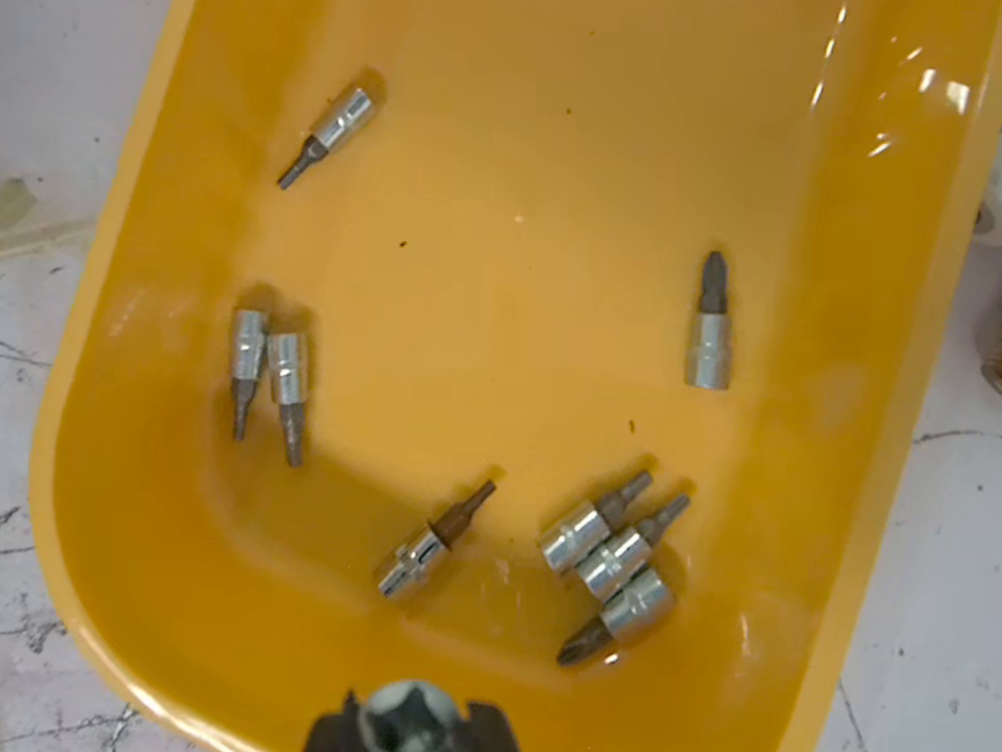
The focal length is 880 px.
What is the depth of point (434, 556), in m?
0.230
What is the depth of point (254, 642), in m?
0.210
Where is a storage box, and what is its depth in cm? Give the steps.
Pixel: (185, 30)
Endpoints: (152, 70), (944, 322)
Apparent size = √((944 − 152)² + (322 − 70)²) = 831 px
True size ≈ 16.2 cm
Distance = focal length × true size ÷ apparent size = 880 × 16.2 ÷ 831 = 17.2 cm
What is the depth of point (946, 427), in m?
0.222
